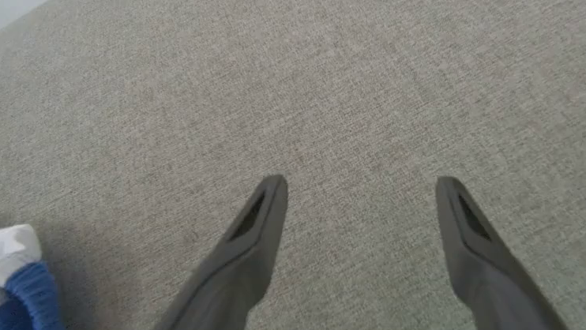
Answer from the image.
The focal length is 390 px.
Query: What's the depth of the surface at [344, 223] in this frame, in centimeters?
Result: 15.3
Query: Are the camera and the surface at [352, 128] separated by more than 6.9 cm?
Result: Yes.
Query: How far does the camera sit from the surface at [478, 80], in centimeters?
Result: 15.7
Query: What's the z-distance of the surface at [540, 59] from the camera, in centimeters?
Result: 15.1
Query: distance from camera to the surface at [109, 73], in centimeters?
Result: 24.7
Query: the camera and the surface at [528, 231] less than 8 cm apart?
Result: No.
